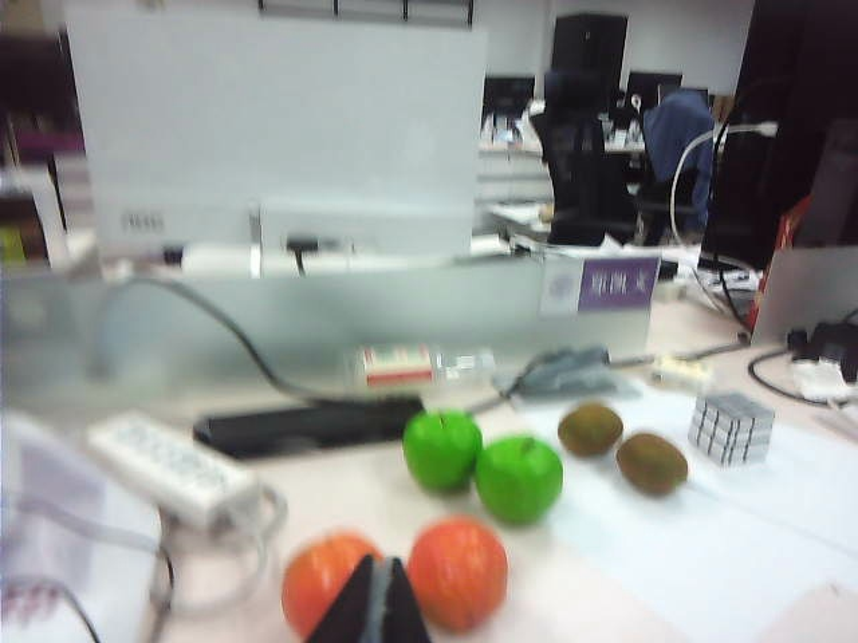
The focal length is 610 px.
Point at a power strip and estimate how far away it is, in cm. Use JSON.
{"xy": [192, 481], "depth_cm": 53.0}
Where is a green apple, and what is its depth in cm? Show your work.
Pixel: (519, 469)
Edge pixels: (518, 436), (518, 523)
Apparent size = 523 - 436 = 87 px
Physical size ≈ 7.6 cm
Distance = focal length * physical size / apparent size = 610 * 7.6 / 87 = 53.3 cm
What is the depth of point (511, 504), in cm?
53.2
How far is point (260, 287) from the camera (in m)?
0.716
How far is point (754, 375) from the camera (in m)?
0.884
